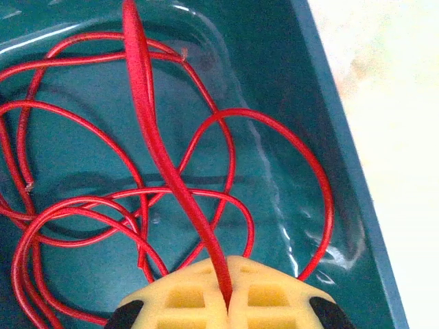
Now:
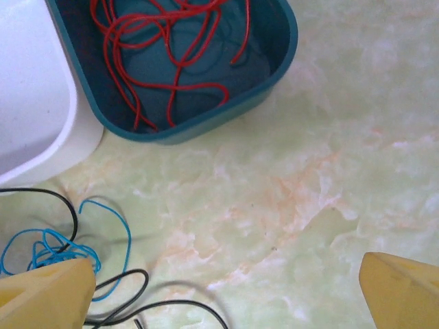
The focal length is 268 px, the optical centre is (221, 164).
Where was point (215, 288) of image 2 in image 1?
out of view
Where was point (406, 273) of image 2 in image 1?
on the gripper
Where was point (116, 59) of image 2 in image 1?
[38, 274]
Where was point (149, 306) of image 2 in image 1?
out of view
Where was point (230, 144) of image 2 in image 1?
out of view
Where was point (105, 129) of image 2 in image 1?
out of view
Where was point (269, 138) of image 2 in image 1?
out of view
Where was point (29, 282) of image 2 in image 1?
on the gripper
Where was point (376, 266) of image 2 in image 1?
on the gripper
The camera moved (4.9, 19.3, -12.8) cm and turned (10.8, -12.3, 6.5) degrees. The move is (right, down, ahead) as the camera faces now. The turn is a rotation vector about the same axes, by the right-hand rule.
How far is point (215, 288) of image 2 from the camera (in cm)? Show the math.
In image 1: out of view, so can't triangulate
Depth ≈ 23.2 cm
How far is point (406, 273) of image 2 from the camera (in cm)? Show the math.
In image 1: it moves with the camera, so can't triangulate
Depth ≈ 7.4 cm
